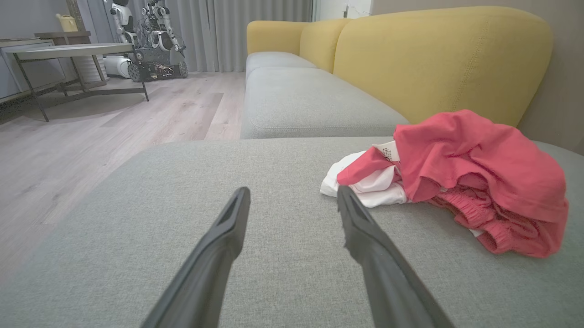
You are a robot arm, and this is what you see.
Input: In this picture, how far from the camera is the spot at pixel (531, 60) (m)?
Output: 0.579 m
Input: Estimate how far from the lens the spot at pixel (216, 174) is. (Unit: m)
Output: 0.349 m
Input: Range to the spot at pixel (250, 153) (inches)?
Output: 16.3 in
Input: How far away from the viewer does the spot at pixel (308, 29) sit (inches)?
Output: 86.6 in
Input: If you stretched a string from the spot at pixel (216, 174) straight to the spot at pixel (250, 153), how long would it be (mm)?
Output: 86 mm
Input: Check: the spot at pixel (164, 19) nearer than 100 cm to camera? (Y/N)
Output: N
